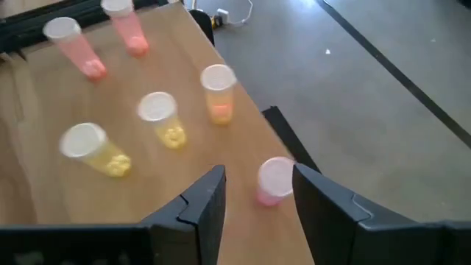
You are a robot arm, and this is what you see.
**Could you tell me the side and height adjustment to line the gripper up with the pink bottle at (61, 30)? Give it in mm. Number only. Use signs: + is right and up.**
-171, 67

**How should I move, left or right, to get my gripper in line with the white cap at (84, 139)?**
left

**From the camera, how far is the white cap at (84, 139)? Give it in mm. Number only.**
169

